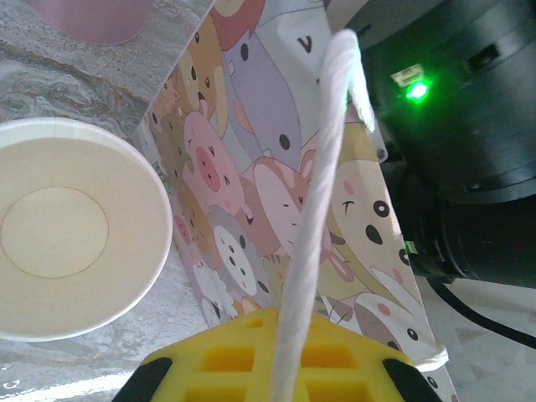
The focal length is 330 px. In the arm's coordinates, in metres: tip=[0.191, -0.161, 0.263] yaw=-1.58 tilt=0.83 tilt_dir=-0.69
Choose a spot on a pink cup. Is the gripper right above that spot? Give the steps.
Pink cup: at (94, 21)
Spot straight below the gripper: (121, 277)
Offset right in the image ~ -0.042 m
Offset up in the image ~ 0.237 m
Image right, in the arm's axes = (cos(yaw), sin(yaw)) = (cos(-1.58), sin(-1.58)) = (-0.009, -1.000)
Image up, in the arm's axes = (-sin(yaw), cos(yaw)) = (1.000, -0.009)
Move = offset right * image right + offset up * image up = -0.042 * (-0.009, -1.000) + 0.237 * (1.000, -0.009) = (0.237, 0.040) m
Goal = tip + move = (0.191, -0.161) + (0.237, 0.040) = (0.428, -0.121) m
Distance to move = sqrt(0.237**2 + 0.040**2) = 0.240 m
Lined up (within 0.02 m)? 0.240 >= 0.02, so no
